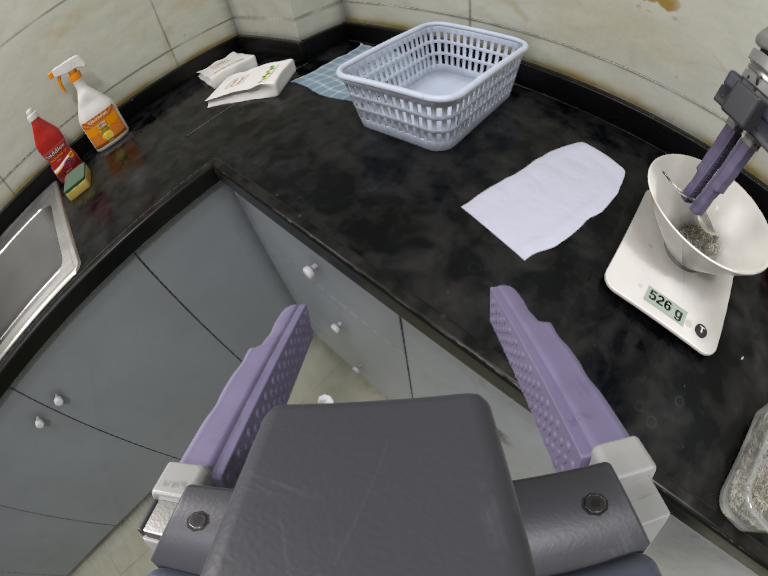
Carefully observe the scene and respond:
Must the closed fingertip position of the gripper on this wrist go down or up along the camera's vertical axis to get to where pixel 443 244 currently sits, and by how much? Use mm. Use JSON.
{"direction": "up", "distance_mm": 64}

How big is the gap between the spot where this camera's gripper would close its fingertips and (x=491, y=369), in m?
0.231

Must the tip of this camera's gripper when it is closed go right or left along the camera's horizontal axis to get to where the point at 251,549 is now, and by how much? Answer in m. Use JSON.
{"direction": "left", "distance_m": 0.019}

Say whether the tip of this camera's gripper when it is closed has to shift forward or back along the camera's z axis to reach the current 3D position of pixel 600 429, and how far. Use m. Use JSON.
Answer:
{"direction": "back", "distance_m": 0.094}

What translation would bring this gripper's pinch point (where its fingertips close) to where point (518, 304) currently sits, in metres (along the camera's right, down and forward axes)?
(0.046, -0.005, -0.026)

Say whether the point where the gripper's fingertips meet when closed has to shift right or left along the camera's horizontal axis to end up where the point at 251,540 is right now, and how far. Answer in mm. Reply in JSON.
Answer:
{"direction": "left", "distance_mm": 20}

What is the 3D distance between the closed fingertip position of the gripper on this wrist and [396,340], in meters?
0.436

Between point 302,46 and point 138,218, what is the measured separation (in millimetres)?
575

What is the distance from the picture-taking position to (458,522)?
3.0cm

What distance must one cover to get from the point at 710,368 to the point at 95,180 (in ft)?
3.805

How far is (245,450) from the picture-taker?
90 millimetres

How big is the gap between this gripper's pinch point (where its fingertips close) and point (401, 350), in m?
0.460

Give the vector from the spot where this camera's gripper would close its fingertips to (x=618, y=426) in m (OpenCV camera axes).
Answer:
(0.049, 0.022, -0.094)

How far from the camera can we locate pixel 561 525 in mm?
46

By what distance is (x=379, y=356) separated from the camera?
2.517 ft

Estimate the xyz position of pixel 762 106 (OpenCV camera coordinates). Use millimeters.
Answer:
(319, -153, 179)

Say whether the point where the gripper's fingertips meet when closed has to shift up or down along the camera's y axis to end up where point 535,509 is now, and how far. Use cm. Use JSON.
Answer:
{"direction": "down", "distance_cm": 2.4}

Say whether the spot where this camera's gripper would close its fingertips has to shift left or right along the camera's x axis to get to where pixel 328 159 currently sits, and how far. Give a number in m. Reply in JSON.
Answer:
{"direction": "left", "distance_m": 0.094}

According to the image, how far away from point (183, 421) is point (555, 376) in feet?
3.624

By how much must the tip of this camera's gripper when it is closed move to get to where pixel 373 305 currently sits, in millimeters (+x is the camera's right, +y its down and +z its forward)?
(-22, 15, 388)
